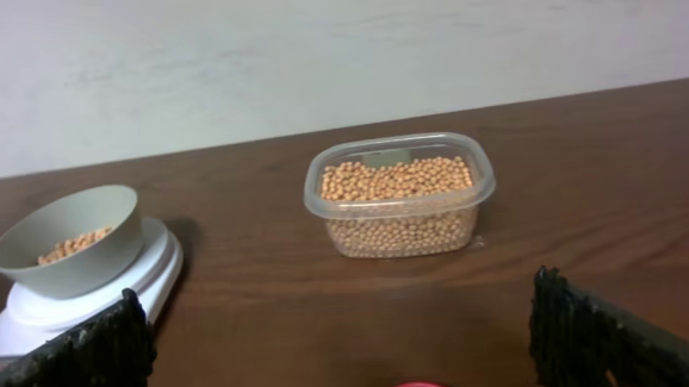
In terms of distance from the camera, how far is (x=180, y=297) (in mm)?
352

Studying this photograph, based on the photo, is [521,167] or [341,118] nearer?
[521,167]

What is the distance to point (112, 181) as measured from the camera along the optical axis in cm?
58.7

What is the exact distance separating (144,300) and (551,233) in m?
0.359

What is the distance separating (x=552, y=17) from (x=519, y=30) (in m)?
0.045

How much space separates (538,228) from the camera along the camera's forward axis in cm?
35.9

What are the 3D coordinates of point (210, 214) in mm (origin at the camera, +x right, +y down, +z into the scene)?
(-163, 26, 463)

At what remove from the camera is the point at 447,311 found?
11.77 inches

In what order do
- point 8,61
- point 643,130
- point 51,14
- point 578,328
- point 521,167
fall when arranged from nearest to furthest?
point 578,328
point 521,167
point 643,130
point 51,14
point 8,61

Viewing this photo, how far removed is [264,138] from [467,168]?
0.371 meters

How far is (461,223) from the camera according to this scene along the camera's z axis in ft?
1.066

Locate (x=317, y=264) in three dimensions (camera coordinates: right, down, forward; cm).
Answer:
(-2.5, 6.7, 36.3)

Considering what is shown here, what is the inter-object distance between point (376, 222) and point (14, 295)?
325 millimetres

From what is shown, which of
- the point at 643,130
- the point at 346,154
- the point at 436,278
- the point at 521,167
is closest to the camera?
the point at 436,278

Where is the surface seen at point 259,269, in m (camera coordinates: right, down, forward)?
(-0.082, 0.073, 0.368)

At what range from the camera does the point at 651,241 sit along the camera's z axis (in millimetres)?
327

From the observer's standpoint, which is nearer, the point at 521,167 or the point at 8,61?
the point at 521,167

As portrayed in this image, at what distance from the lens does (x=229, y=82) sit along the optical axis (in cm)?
58.2

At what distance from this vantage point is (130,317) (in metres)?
0.090

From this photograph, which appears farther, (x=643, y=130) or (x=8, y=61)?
(x=8, y=61)

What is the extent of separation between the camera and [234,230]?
16.90 inches

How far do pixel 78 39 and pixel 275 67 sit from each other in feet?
0.981

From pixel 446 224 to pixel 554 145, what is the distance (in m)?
0.242
